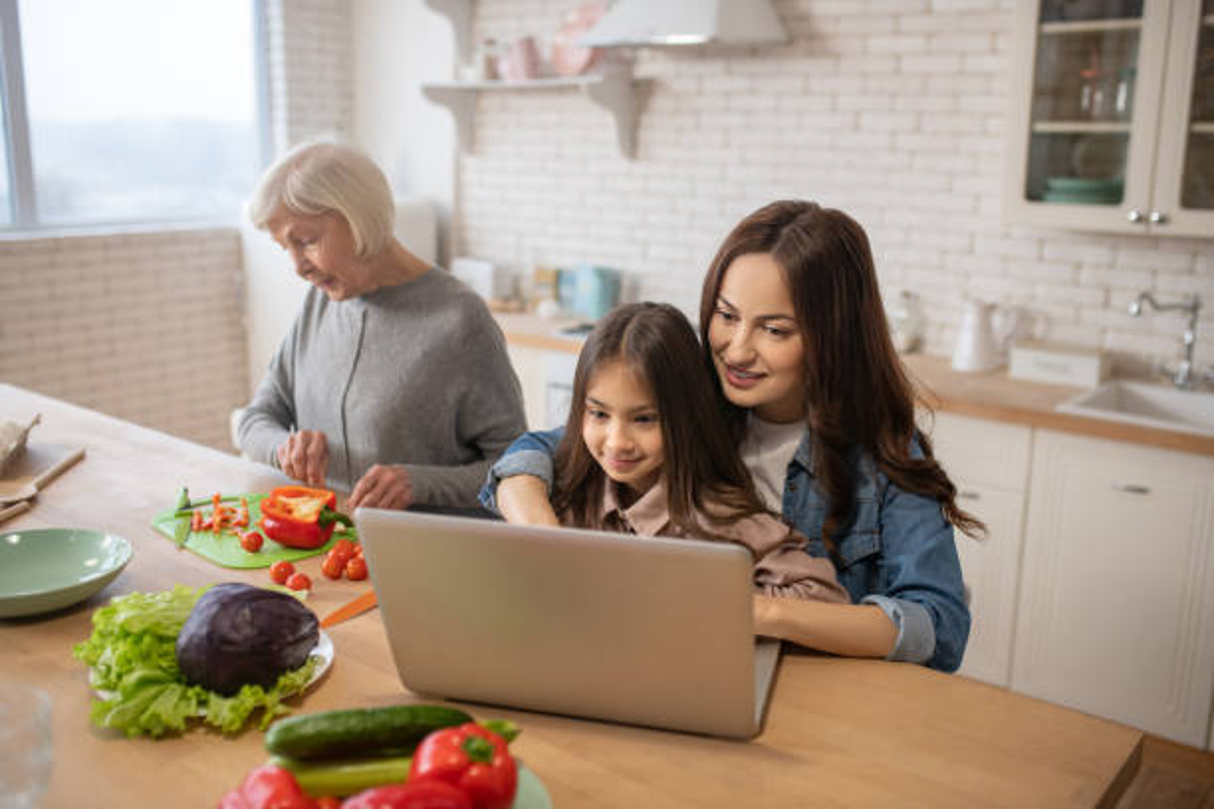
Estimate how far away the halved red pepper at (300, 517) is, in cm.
177.3
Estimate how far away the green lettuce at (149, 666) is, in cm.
122.4
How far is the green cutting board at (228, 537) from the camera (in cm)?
177.2
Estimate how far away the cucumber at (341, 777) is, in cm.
93.2
